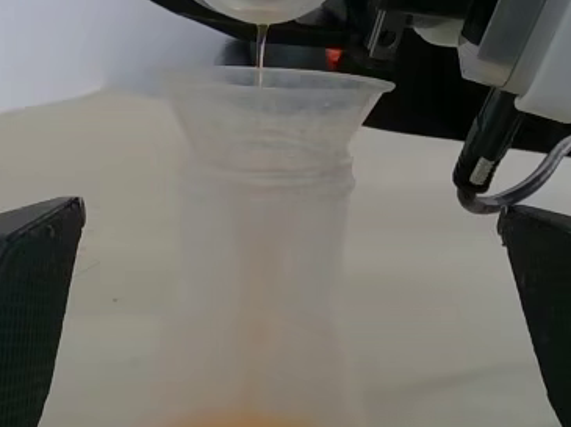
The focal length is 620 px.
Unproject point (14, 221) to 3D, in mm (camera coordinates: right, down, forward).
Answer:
(-36, 1, 80)

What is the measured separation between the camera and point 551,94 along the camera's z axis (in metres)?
0.14

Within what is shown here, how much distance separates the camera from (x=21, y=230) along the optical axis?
7.5cm

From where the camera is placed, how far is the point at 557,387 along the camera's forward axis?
86mm

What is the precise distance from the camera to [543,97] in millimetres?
146

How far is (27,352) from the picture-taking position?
2.95 inches

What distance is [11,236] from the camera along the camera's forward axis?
73mm

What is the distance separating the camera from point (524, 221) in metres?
0.10

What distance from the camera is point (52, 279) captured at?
0.09 metres

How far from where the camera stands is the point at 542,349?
0.09 m
